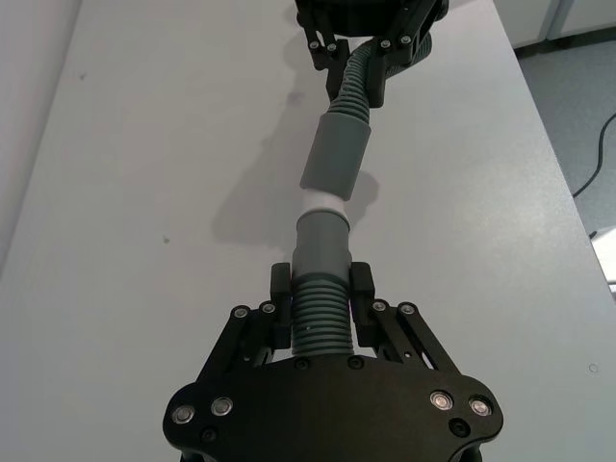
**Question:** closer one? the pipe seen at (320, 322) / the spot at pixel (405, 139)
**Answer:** pipe seen at (320, 322)

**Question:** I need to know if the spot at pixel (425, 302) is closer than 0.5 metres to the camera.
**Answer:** Yep

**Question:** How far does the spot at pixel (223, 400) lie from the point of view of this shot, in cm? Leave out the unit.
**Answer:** 10.6

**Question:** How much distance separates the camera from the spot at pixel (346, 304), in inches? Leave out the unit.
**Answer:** 6.3

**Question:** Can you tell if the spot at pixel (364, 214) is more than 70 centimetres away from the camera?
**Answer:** Nope

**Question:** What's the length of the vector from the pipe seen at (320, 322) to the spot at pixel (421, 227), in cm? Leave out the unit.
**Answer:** 17.0

